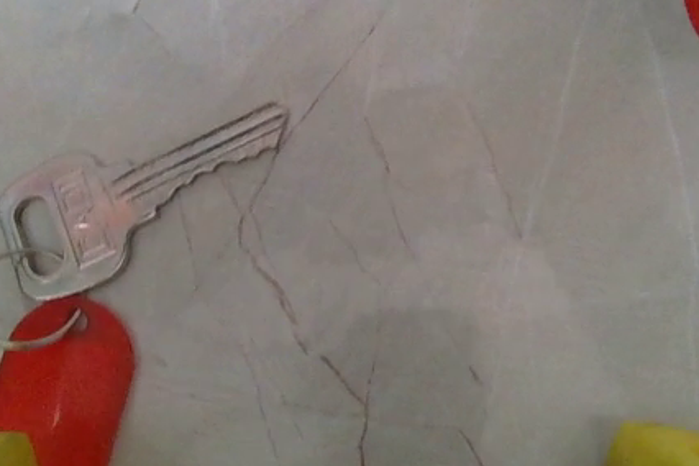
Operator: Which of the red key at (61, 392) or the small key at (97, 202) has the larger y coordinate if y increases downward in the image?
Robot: The red key
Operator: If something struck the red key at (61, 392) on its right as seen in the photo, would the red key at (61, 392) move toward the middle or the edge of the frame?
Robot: The edge
